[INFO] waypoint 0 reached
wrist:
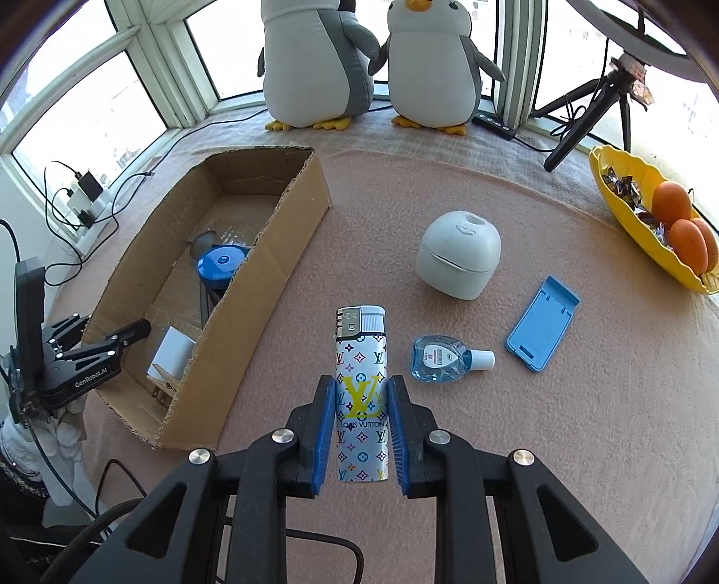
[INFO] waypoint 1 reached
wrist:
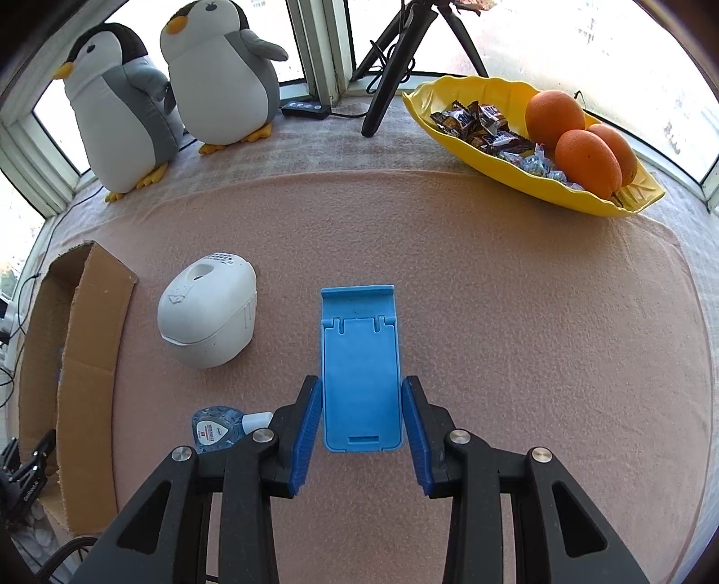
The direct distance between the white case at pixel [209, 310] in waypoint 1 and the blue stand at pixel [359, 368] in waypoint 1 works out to 81 millimetres.
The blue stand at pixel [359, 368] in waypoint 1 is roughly 35 millimetres across.
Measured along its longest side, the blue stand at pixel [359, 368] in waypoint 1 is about 76 millimetres.
